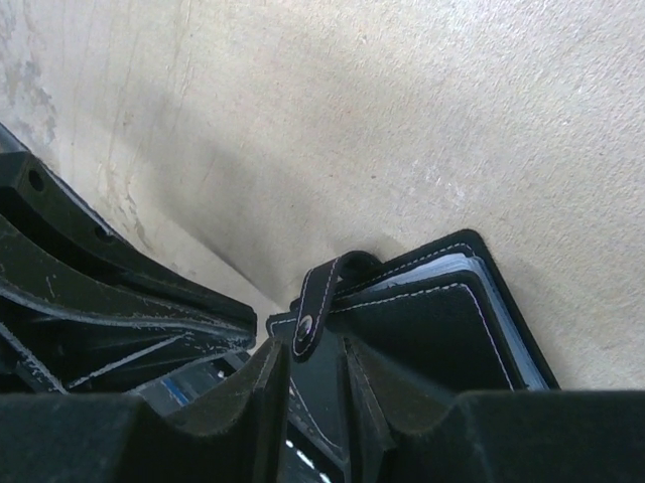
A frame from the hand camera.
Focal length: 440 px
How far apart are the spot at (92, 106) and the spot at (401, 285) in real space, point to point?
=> about 0.238 meters
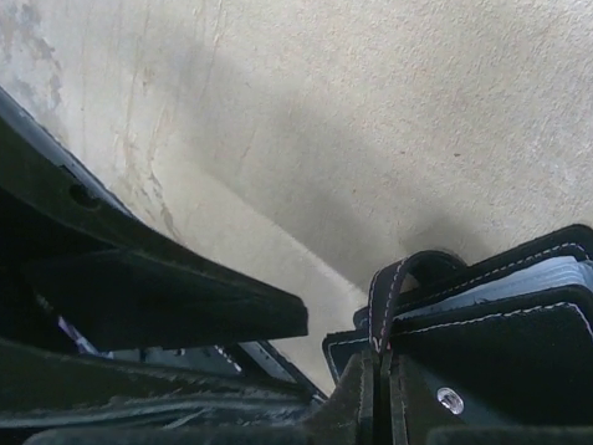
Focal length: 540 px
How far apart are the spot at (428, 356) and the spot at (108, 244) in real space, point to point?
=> about 0.095 meters
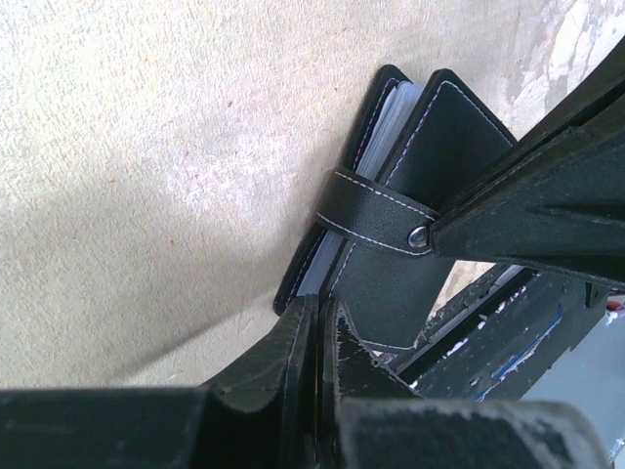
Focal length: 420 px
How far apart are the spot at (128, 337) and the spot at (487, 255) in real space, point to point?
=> about 0.122 meters
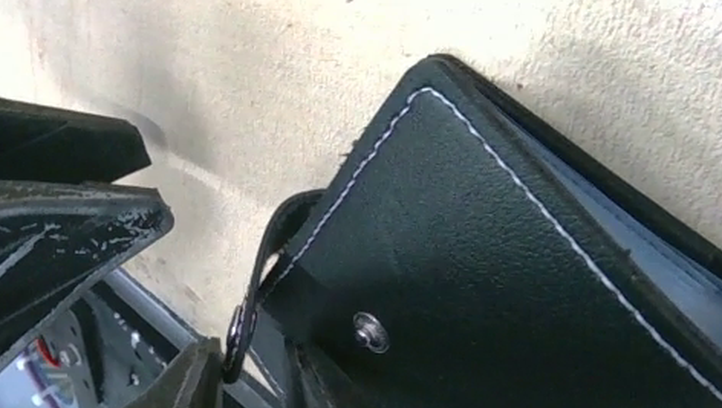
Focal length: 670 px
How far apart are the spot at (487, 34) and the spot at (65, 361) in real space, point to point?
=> about 0.331 meters
